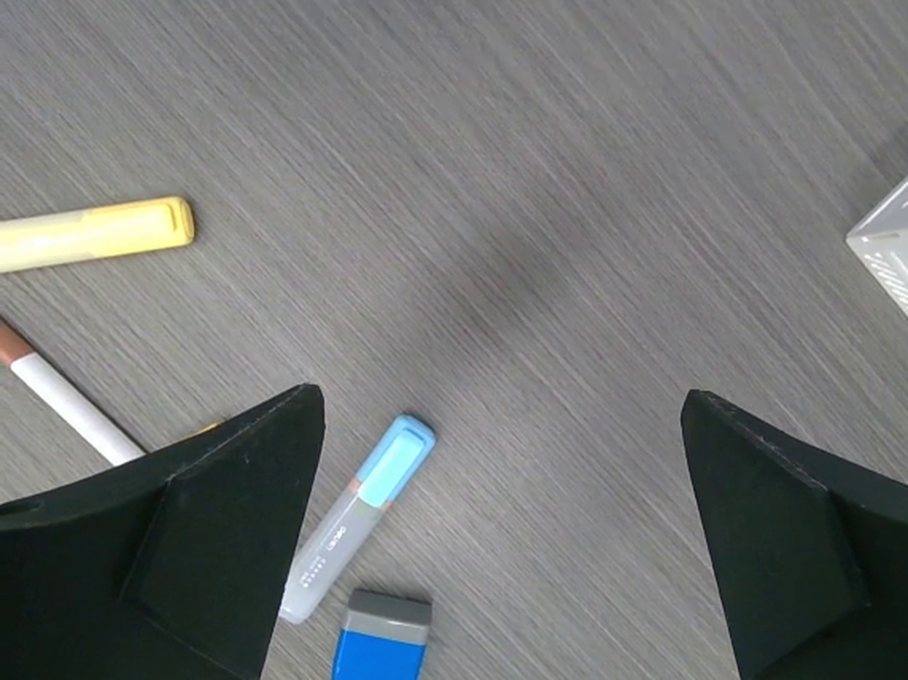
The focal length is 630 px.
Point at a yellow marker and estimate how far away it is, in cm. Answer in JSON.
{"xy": [156, 223], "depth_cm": 29.0}
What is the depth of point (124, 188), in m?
0.303
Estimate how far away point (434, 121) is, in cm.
31.7
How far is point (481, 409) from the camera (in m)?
0.326
